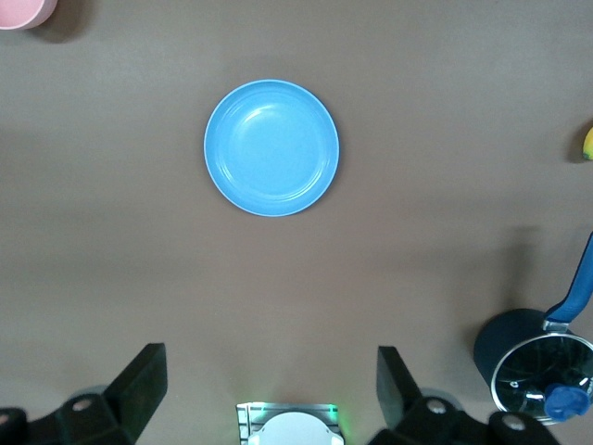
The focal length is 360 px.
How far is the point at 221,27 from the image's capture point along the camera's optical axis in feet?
1.65

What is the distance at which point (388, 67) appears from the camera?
0.51m

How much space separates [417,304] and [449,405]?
0.54 meters

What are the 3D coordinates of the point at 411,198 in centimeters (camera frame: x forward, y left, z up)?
(56.0, -17.7, 3.9)

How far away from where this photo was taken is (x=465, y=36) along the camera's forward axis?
19.43 inches

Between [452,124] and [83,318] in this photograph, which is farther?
[83,318]

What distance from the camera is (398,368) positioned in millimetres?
127

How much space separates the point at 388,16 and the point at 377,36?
1.15 inches

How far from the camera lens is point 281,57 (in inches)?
20.09

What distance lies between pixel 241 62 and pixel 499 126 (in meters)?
0.39

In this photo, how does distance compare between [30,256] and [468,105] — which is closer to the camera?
[468,105]

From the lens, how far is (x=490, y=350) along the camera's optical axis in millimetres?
575

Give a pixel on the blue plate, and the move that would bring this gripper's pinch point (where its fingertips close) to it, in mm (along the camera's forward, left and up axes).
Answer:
(271, 147), offset (377, 31, 174)

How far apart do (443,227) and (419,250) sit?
5.3 cm

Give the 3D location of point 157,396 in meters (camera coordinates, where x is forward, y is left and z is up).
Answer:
(0.141, 0.056, -0.068)

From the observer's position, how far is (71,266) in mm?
616

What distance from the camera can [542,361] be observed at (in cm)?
54.2

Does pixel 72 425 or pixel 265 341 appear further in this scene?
pixel 265 341
